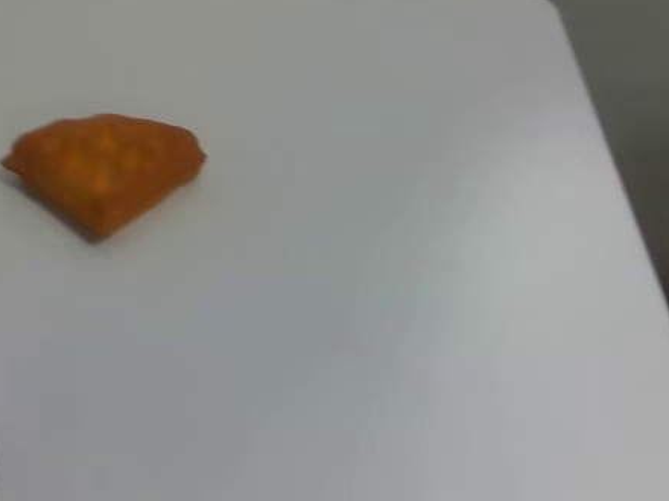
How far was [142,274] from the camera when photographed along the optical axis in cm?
52.1

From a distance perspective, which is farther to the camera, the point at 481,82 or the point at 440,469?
the point at 481,82

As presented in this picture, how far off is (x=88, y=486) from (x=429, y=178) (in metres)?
0.281

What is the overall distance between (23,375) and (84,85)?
0.231 metres

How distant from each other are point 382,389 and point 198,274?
12.6 centimetres

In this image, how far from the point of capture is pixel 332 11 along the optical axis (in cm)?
69.5

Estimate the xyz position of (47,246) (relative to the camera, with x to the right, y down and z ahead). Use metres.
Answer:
(-0.165, -0.002, 0.528)

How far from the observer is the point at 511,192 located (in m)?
0.584

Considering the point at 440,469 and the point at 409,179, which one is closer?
the point at 440,469

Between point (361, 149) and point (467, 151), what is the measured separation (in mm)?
71

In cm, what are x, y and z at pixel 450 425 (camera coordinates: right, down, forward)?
(6.0, 9.0, 47.3)

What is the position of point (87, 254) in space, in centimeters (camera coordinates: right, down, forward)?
(-14.2, 0.2, 52.7)

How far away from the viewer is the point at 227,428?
1.514ft

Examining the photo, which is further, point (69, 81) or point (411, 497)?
point (69, 81)

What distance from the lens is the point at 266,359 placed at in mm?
490

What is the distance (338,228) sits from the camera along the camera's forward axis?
554mm

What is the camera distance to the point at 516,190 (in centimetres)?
58.5

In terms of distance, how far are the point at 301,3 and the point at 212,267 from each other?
26.8 centimetres

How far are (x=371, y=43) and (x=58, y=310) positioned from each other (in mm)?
310

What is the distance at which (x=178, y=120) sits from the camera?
1.985ft

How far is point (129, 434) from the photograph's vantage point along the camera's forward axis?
0.455 meters
